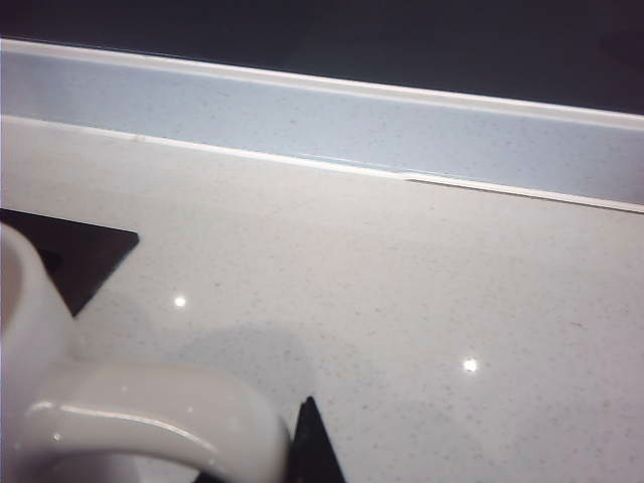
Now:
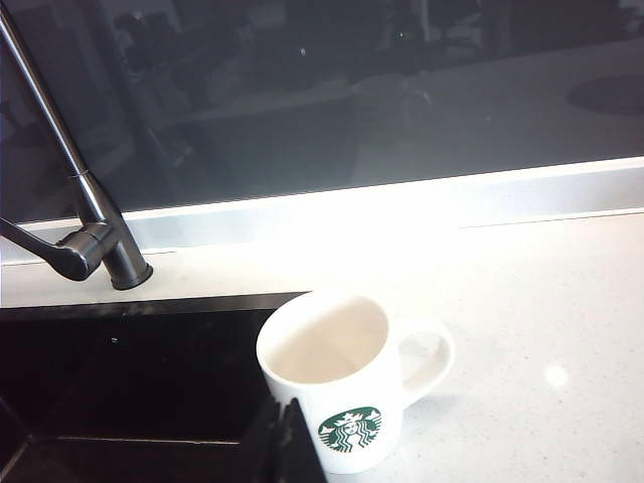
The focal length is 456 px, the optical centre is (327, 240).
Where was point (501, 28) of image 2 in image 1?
out of view
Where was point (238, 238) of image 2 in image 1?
[50, 112]
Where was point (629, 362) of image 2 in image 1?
out of view
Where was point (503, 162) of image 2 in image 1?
[514, 81]
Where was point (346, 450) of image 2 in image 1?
out of view
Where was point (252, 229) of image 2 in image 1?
[72, 101]
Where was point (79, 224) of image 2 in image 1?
out of view
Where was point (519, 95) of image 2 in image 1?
out of view
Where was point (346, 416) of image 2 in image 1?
out of view
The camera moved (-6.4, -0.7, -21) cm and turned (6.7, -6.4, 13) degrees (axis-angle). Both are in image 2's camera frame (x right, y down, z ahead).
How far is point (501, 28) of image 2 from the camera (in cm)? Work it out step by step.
In image 1: out of view, so can't triangulate
Depth by eye ≈ 41.3 cm
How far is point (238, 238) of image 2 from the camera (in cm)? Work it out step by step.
In image 1: (50, 112)
Lens distortion: small
Corrected for the turn = (50, 112) rotated by (-6.7, 6.4, -13) degrees = (105, 228)
Parallax in x = 105 − 238 = -133 px
Pixels from centre = 105 − 327 = -222 px
Depth = (focal length × move right − pixels from centre × move ahead) ÷ parallax = (456 × (-6.4) − (-222) × (-21)) ÷ (-133) = (-2918.4 − 4662) ÷ (-133) = -7580.4 ÷ (-133) = 57.0 cm
